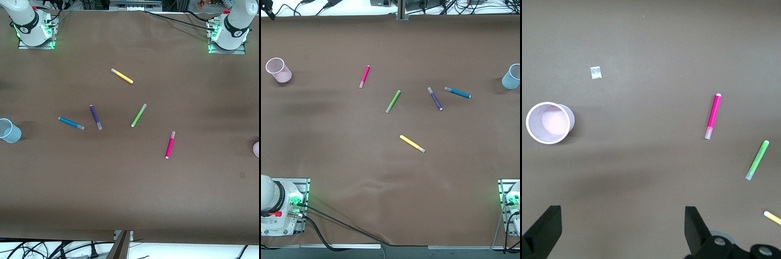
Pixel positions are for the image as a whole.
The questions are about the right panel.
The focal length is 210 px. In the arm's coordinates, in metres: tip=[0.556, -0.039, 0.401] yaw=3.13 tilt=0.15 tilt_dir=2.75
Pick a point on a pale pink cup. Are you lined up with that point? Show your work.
Pale pink cup: at (549, 122)
Going straight down, the gripper lands at: (612, 134)
Gap right in the image: about -0.154 m
Gap up in the image: about 0.037 m
Image right, in the arm's axes = (cos(yaw), sin(yaw)) = (cos(3.13), sin(3.13)) = (-1.000, 0.012)
Image up, in the arm's axes = (-sin(yaw), cos(yaw)) = (-0.012, -1.000)
Move = gap right * image right + gap up * image up = -0.154 * (-1.000, 0.012) + 0.037 * (-0.012, -1.000) = (0.154, -0.039) m
New position = tip + move = (0.556, -0.039) + (0.154, -0.039) = (0.710, -0.078) m
Distance to move = sqrt(0.154^2 + (-0.039)^2) = 0.159 m
Lined up (within 0.02 m)? 0.159 >= 0.02, so no
